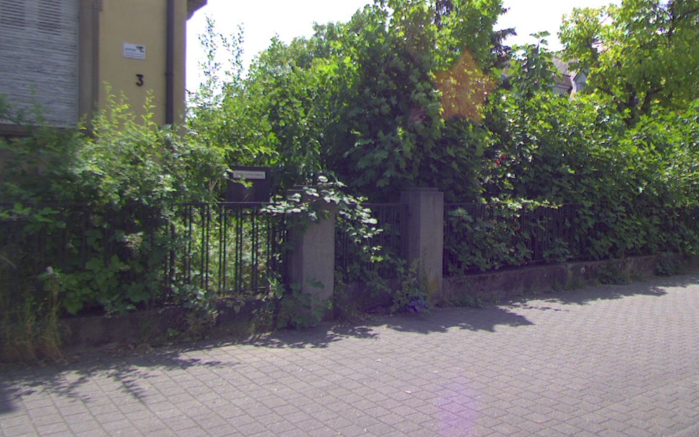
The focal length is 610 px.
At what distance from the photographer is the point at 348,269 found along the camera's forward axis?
728 cm

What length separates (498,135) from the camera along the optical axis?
392 inches

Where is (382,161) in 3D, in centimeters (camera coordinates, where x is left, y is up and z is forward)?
(-46, 74, 826)

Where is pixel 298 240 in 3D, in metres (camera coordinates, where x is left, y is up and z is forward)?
(0.54, -0.23, 6.85)

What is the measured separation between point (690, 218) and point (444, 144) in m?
7.24

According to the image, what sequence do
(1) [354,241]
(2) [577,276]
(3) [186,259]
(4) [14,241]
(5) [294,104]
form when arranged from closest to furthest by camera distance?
(4) [14,241], (3) [186,259], (1) [354,241], (5) [294,104], (2) [577,276]

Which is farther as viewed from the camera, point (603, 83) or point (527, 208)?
point (603, 83)

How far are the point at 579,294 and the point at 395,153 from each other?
3317 mm

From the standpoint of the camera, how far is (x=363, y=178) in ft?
28.7

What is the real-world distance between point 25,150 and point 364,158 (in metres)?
4.19

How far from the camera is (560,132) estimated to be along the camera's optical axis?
1074cm

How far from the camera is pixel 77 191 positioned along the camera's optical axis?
230 inches

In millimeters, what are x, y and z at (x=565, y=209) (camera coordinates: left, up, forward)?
(-3670, 149, 10112)

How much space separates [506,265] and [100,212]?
5.60 m

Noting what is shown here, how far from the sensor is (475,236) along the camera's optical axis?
8.45 m

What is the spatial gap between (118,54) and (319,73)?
2.86 meters

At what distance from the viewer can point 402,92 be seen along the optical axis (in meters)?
8.91

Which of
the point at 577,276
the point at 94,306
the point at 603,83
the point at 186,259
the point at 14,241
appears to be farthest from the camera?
the point at 603,83

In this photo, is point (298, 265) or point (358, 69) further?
point (358, 69)

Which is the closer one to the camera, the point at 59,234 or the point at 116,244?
the point at 59,234

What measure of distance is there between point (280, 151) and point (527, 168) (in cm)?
402

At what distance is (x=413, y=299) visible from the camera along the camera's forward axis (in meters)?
7.53

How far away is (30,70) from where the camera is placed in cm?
866
